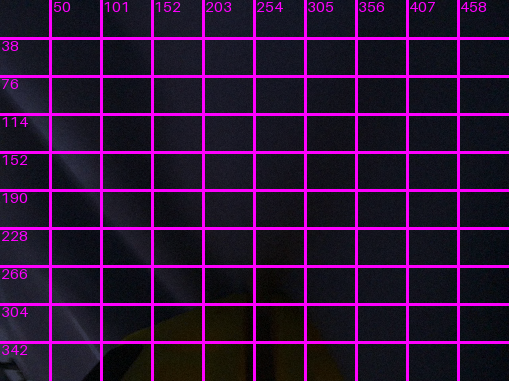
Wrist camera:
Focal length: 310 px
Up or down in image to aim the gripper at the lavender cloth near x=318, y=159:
up
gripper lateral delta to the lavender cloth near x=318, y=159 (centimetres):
right: 1.3
